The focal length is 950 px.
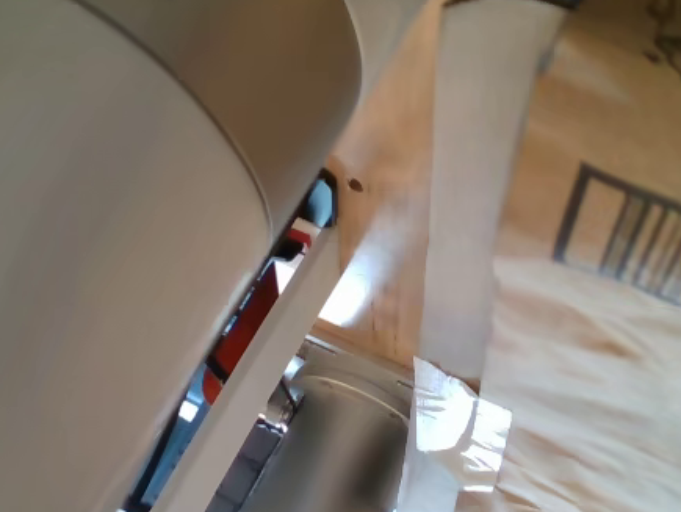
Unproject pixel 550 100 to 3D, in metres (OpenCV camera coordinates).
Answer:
(0.048, -0.035, 0.223)

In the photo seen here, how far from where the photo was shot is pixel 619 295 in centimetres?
26.1

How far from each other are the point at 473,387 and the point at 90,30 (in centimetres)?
30.6

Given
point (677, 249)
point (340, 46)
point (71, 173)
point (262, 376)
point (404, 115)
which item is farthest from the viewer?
point (262, 376)

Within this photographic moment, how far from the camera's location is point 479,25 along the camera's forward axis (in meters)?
0.225

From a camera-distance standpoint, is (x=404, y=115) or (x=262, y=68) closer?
(x=262, y=68)

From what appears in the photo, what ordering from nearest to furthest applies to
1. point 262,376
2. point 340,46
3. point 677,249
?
point 340,46, point 677,249, point 262,376

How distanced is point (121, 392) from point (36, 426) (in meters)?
0.018

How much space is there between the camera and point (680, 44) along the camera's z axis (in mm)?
204

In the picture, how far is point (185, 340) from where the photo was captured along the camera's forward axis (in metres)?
0.168

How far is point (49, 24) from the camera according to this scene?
0.153 m

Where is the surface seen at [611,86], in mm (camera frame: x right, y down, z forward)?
(58, -36, 212)

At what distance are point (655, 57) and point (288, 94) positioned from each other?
8.0 centimetres

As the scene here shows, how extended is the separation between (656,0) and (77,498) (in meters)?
0.154

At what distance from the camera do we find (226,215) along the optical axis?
17.0 centimetres

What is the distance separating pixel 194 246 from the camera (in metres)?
0.164

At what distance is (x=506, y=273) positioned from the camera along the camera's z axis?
28.6 cm

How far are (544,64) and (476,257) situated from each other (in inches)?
4.43

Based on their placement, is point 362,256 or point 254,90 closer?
point 254,90

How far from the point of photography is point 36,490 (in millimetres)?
137

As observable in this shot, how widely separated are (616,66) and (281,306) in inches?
12.06

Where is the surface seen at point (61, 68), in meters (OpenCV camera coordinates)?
(-0.044, -0.030, 0.151)
